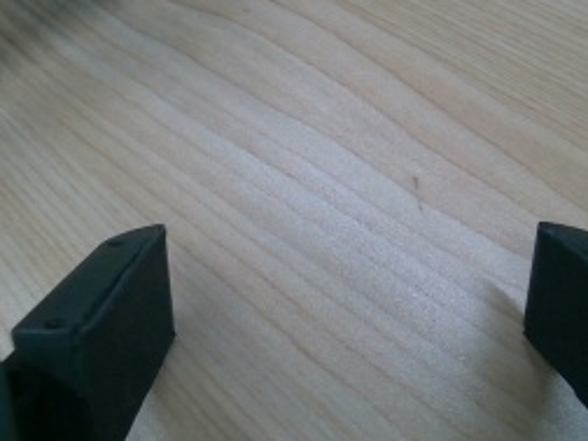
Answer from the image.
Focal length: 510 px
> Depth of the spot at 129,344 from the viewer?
8.0 cm.
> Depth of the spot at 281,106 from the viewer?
16.2 cm.
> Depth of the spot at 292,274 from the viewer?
13.3 cm.
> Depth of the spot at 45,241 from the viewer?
14.1 cm.
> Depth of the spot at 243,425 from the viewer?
11.5 cm.
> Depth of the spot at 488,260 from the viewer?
13.4 cm.
